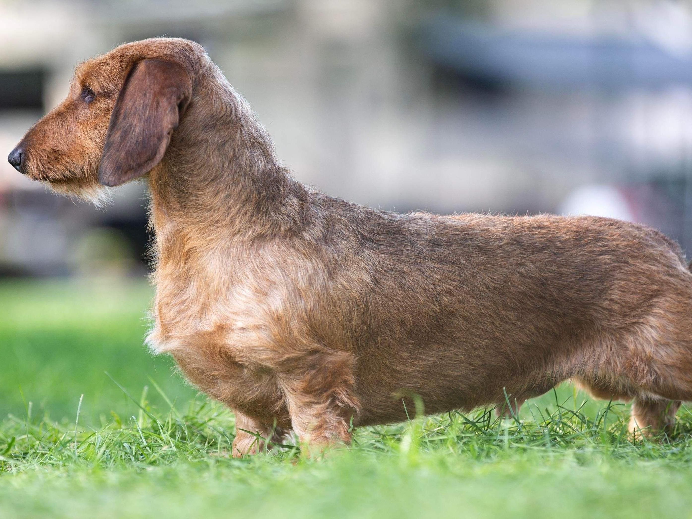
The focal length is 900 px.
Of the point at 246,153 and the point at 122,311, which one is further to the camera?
the point at 122,311

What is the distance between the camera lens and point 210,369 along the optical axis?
162 inches

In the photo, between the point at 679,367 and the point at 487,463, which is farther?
the point at 679,367

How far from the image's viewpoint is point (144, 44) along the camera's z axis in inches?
171

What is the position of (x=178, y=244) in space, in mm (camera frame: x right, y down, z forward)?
(-788, -70, 4249)

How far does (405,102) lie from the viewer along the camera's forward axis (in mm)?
22723

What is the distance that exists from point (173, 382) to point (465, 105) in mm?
17195

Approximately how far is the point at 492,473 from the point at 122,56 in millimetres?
2592

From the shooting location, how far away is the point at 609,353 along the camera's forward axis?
15.1 ft

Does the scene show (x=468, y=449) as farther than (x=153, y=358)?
No

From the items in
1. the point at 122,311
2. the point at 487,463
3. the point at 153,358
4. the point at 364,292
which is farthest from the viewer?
the point at 122,311

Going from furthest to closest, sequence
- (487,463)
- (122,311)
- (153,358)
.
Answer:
1. (122,311)
2. (153,358)
3. (487,463)

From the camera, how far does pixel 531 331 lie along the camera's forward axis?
14.8ft

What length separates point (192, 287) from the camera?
414cm

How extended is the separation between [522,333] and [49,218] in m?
17.2

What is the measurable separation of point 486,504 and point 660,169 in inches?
794

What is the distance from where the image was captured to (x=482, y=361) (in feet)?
14.7

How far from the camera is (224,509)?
9.53 feet

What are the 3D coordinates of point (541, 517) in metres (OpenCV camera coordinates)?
(0.59, 0.77, 2.68)

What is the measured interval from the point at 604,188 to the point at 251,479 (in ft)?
55.7

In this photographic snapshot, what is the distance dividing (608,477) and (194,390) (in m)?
4.03

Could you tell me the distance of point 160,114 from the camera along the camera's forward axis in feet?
13.2

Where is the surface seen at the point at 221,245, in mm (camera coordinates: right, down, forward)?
(-569, -63, 4127)
